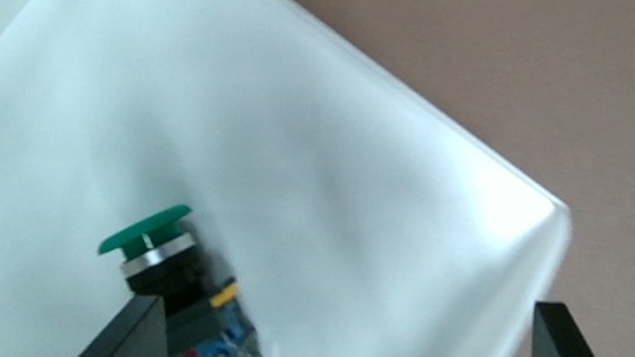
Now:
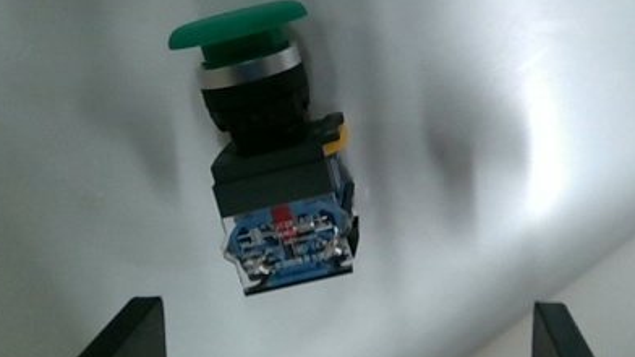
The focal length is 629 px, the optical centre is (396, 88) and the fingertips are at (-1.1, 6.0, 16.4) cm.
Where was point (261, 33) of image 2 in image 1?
[159, 230]
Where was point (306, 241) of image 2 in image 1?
out of view
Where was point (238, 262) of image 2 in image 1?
out of view
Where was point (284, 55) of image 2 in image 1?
[178, 241]
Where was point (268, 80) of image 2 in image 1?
[167, 261]
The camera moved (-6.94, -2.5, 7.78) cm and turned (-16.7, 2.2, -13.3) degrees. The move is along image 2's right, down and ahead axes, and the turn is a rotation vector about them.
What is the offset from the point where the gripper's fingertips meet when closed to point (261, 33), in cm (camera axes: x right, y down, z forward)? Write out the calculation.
Match in image 1: (159, 230)
Lens distortion: small
Corrected for the turn = (159, 230) rotated by (16.7, -2.2, 13.3) degrees = (128, -15)
Shift in x = 128 − 261 = -133 px
Pixels from centre = 128 − 396 = -268 px
Depth = (focal length × move right − pixels from centre × move ahead) ÷ shift = (629 × (-6.94) − (-268) × 7.78) ÷ (-133) = (-4365.26 − (-2085.04)) ÷ (-133) = -2280.22 ÷ (-133) = 17.1 cm
Right of the camera = (x − centre x) × depth ÷ focal length = (261 − 396) × 17.1 ÷ 629 = -3.7 cm
Down from the camera = (y − centre y) × depth ÷ focal length = (33 − 88) × 17.1 ÷ 629 = -1.5 cm
From the fingertips = (right, down, depth) − fingertips = (-3.7, -1.5, 17.1) − (-1.1, 6.0, 16.4) = (-2.6, -7.5, 0.7) cm
Between the fingers? no
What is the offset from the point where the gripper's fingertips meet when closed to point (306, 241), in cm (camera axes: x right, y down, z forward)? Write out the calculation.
Match in image 1: out of view, so can't triangulate
Estimated depth ≈ 17.4 cm
Right of the camera = (x − centre x) × depth ÷ focal length = (306 − 396) × 17.4 ÷ 629 = -2.5 cm
Down from the camera = (y − centre y) × depth ÷ focal length = (241 − 88) × 17.4 ÷ 629 = 4.2 cm
From the fingertips = (right, down, depth) − fingertips = (-2.5, 4.2, 17.4) − (-1.1, 6.0, 16.4) = (-1.4, -1.8, 1.0) cm
Between the fingers? maybe
